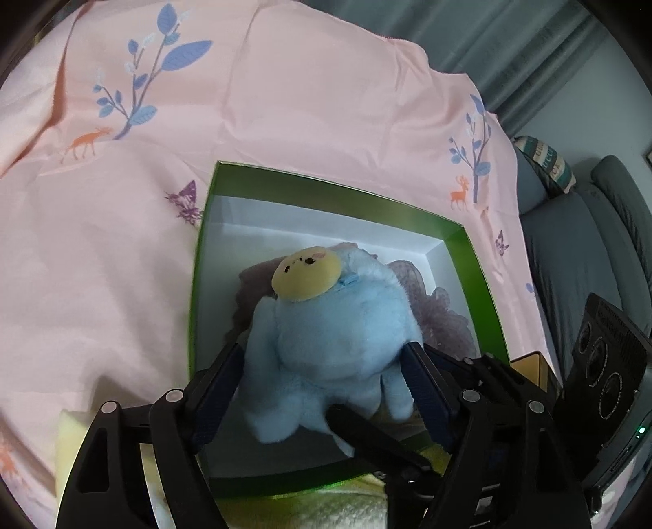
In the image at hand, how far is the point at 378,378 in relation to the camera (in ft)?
0.359

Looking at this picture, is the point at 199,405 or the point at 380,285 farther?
the point at 380,285

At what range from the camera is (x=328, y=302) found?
0.329 feet

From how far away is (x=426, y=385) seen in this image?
0.266ft

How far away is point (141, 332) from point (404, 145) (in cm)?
43.7

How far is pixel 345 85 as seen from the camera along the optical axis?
11.04 inches

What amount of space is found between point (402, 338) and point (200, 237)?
112 millimetres

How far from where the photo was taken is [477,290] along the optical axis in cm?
24.1

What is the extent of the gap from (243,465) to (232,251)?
16.7 cm

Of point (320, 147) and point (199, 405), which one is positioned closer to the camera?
point (199, 405)

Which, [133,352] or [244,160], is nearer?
[133,352]

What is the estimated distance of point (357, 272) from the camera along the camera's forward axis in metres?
0.108

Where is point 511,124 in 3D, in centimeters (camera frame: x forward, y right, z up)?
(82.2, 95.5, 77.9)

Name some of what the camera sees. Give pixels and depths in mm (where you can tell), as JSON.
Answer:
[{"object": "pink sheet", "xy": [285, 106], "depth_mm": 275}, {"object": "green box", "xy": [333, 195], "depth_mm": 200}, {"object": "grey sofa", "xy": [590, 252]}, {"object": "light blue plush toy", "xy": [329, 338], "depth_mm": 96}]

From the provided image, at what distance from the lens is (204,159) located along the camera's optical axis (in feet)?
0.767

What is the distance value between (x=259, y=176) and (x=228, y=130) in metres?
0.170

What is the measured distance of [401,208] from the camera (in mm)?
225

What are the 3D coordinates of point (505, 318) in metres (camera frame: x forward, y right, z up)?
(0.360, 0.326, -0.072)
